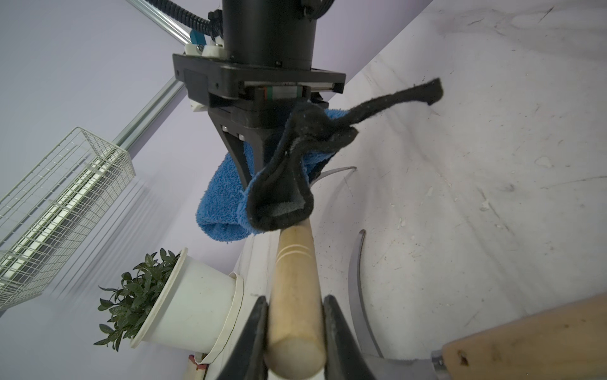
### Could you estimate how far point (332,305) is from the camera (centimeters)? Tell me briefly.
The depth of point (332,305) is 8.5cm.

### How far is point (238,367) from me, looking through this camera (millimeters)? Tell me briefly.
The estimated depth of point (238,367) from the camera is 60mm.

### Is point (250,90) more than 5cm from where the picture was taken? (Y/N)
Y

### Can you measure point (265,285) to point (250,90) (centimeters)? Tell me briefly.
The distance of point (265,285) from point (250,90) is about 34.6cm.

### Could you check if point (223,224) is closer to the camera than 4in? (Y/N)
N

